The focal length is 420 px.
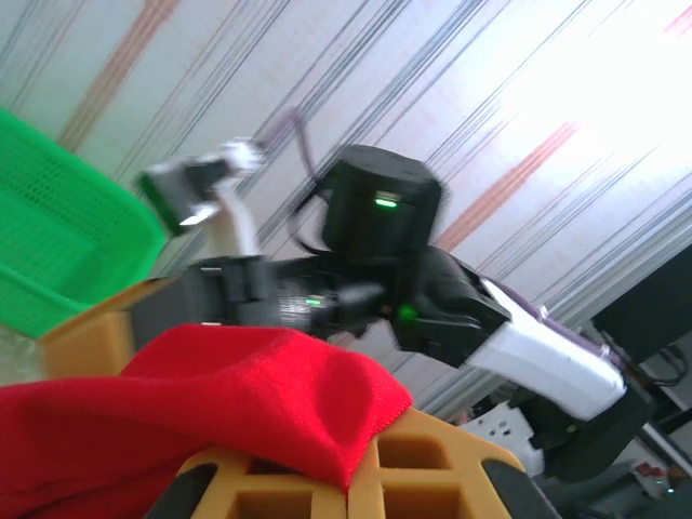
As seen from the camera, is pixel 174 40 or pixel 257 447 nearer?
pixel 257 447

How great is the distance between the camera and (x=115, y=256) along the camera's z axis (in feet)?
2.042

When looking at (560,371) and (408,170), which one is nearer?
(408,170)

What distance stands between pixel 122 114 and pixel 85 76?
0.064 metres

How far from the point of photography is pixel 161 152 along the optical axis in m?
0.615

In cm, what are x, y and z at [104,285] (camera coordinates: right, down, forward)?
(-31.5, 3.9, 55.5)

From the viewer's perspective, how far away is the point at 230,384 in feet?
0.217

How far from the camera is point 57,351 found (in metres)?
0.169

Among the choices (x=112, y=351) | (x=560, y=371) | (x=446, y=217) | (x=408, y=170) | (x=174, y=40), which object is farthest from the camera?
(x=446, y=217)

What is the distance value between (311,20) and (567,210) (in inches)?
18.86

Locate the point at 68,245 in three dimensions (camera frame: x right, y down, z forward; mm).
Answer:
(-393, -16, 601)

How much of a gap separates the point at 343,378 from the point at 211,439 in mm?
24

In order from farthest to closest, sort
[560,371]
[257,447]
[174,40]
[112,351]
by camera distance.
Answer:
[174,40] > [560,371] > [112,351] > [257,447]

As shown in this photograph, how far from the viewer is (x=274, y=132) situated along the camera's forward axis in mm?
609

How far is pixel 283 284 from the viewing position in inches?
9.67

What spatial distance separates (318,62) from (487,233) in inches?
14.44

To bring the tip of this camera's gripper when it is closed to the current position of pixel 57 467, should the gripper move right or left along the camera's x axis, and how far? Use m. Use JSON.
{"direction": "left", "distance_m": 0.056}

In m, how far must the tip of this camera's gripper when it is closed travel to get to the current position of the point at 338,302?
0.172

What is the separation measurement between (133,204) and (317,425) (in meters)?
0.647

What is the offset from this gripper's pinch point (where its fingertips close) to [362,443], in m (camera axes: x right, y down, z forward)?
(0.003, -0.005, -0.028)

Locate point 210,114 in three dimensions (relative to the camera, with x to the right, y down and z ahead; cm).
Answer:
(-18.7, -20.3, 59.6)

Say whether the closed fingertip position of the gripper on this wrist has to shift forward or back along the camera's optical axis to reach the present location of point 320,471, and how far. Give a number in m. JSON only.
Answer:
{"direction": "back", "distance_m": 0.034}

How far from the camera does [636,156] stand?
0.637m

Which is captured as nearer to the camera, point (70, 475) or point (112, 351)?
point (70, 475)

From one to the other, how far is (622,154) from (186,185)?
664 mm

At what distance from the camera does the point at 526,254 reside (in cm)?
69.8

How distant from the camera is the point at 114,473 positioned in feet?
0.261
